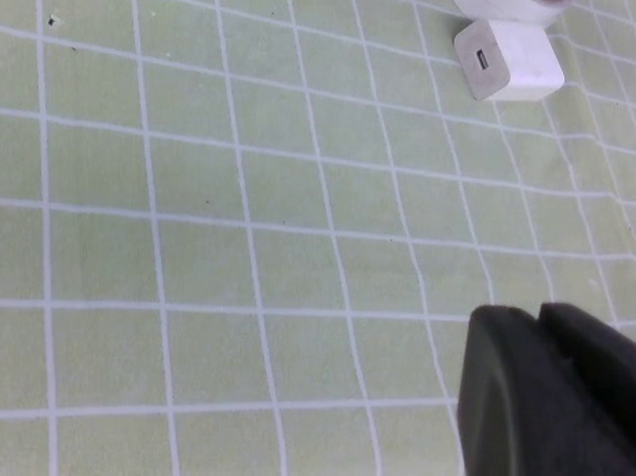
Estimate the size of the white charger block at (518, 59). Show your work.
Real span: about 6.0 cm
Edges: (459, 59), (556, 59)
Apparent span = 556 - 459 = 97 px
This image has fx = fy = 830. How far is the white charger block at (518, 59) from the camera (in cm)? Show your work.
Depth = focal length * real span / apparent span = 830 * 6.0 / 97 = 51.3 cm
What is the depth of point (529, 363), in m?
0.093
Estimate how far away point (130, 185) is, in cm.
35.6
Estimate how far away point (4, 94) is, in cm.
34.4
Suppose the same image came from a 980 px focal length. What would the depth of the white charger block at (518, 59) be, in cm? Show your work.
Depth = focal length * real span / apparent span = 980 * 6.0 / 97 = 60.6 cm
